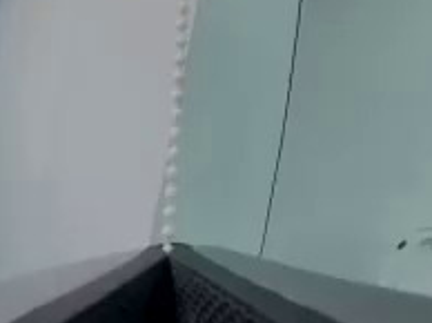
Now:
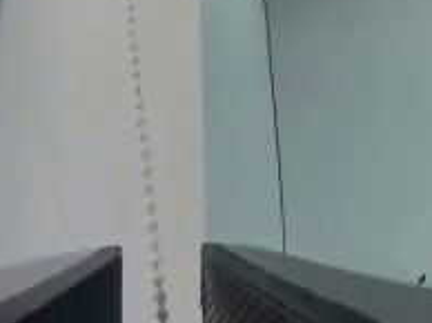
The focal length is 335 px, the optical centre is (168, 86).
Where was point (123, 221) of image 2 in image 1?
out of view
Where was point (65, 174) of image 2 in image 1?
out of view
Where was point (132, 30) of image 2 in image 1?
out of view
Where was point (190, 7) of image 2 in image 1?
out of view
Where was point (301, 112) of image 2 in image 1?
[323, 57]
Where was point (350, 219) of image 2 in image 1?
[346, 170]
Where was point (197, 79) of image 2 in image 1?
out of view
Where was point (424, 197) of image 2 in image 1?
[423, 167]
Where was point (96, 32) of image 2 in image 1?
out of view
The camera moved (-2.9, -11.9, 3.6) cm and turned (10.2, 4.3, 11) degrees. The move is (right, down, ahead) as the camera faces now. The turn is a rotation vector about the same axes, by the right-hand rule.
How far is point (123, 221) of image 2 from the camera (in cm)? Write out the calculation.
Match in image 1: out of view, so can't triangulate
Depth by eye ≈ 21.0 cm
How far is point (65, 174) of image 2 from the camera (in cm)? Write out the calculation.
Match in image 1: out of view, so can't triangulate
Depth by eye ≈ 23.7 cm
